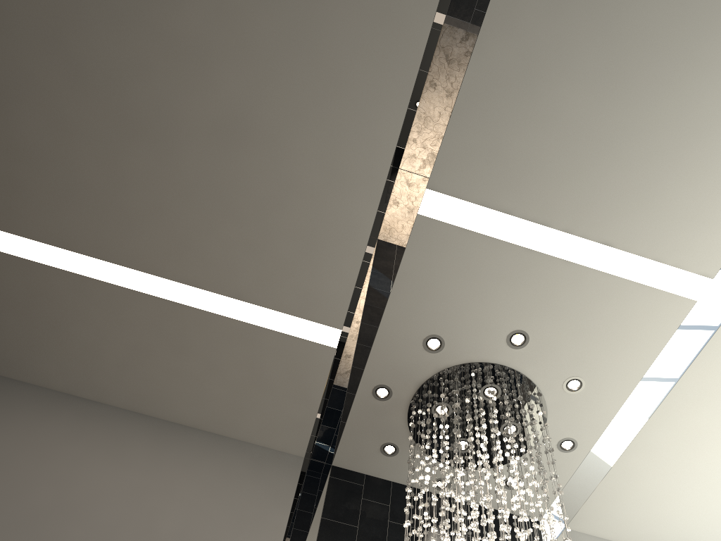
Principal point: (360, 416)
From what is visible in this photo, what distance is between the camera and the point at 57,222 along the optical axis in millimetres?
4960

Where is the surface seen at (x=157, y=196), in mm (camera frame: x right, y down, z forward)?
(-1585, -1712, 4738)

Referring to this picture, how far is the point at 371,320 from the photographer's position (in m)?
5.23

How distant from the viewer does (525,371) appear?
539cm

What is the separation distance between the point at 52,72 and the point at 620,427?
542 centimetres

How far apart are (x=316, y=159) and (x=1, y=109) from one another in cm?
233

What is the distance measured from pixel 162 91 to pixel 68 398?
317 cm

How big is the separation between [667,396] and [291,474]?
3576 mm

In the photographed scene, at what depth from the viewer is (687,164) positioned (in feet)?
13.8

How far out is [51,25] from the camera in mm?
4071

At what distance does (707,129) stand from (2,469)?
603 centimetres

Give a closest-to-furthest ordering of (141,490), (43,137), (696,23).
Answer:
(696,23) < (43,137) < (141,490)

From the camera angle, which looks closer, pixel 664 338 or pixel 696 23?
pixel 696 23

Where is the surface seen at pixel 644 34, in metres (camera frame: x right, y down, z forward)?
(1.76, -2.37, 3.76)

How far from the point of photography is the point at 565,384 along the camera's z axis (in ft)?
17.8

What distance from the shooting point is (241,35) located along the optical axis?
13.1 feet

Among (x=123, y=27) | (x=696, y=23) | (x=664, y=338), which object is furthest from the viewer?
(x=664, y=338)

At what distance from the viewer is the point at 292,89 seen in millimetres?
4163

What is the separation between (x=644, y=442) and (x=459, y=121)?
3424 millimetres

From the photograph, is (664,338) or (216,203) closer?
(216,203)

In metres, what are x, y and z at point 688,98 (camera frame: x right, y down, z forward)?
(2.13, -2.07, 3.95)

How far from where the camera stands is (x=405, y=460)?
6.21 metres

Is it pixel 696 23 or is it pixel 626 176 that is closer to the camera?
pixel 696 23
